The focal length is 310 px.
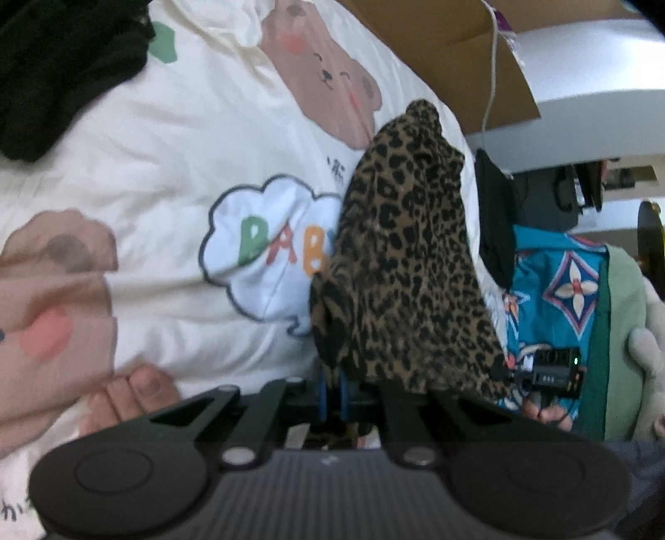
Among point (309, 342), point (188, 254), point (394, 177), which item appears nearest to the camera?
point (188, 254)

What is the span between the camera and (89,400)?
127 millimetres

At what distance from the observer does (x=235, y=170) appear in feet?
0.69

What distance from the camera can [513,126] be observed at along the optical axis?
1.856 feet

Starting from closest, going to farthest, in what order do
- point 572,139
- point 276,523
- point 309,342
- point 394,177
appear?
1. point 276,523
2. point 309,342
3. point 394,177
4. point 572,139

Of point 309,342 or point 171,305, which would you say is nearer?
point 171,305

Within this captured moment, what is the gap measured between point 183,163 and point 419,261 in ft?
0.92

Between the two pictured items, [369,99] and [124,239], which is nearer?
[124,239]

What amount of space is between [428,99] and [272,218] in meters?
0.45

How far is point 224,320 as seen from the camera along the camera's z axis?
197 mm

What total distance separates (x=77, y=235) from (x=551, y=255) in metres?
0.92

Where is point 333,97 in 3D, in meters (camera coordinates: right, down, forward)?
(0.001, -0.218, 0.297)

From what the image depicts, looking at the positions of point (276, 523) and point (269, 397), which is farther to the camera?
point (269, 397)

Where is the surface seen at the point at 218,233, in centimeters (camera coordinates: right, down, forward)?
(-7.7, -4.1, 19.8)

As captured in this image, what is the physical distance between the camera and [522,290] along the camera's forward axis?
2.445 feet

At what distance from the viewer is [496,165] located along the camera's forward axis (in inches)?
27.55

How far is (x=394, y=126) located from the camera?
0.34 m

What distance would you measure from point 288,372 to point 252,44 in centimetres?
29.9

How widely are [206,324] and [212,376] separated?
36 mm

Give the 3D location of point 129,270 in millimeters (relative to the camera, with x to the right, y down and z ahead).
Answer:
(-120, -13, 154)

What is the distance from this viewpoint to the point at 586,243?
616 mm

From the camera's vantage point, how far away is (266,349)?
0.22m

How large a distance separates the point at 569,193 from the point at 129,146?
4.157 ft
